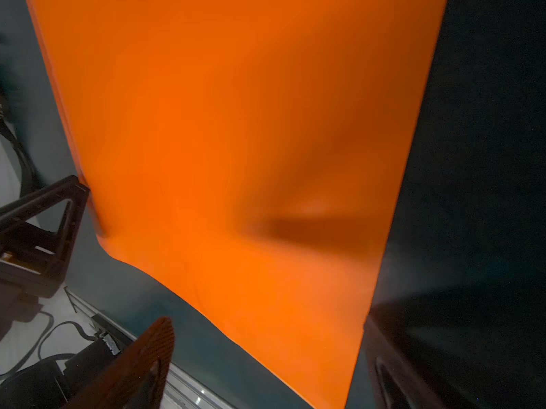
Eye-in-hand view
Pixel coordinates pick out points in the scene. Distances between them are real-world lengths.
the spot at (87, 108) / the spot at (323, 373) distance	0.227 m
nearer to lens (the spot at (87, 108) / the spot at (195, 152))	the spot at (195, 152)
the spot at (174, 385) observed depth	0.273 m
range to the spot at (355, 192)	0.083 m
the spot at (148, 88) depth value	0.117 m
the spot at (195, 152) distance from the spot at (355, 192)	0.079 m
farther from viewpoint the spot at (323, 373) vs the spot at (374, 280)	the spot at (323, 373)
